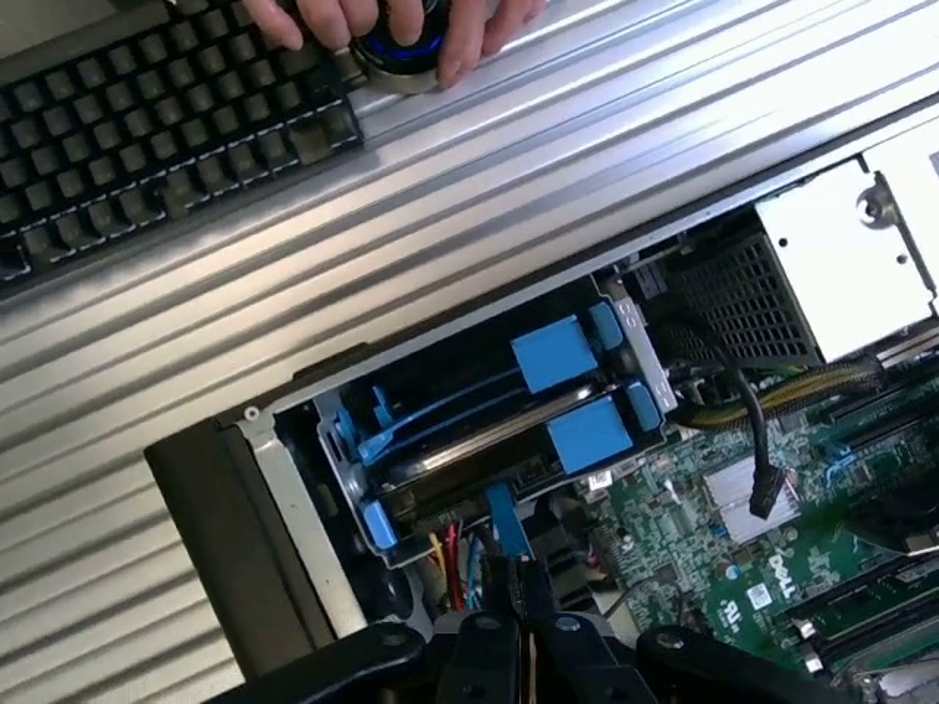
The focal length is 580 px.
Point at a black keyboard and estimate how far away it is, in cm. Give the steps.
Location: (181, 116)
Opposite edges: (112, 44), (183, 216)
Span in the image = √((183 - 112)² + (216 - 44)²) = 186 px
Actual span ≈ 10.6 cm
Depth = focal length · actual span / span in the image = 580 · 10.6 / 186 = 33.1 cm
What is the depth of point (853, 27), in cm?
38.2
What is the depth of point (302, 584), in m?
0.193
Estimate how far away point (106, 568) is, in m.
0.363
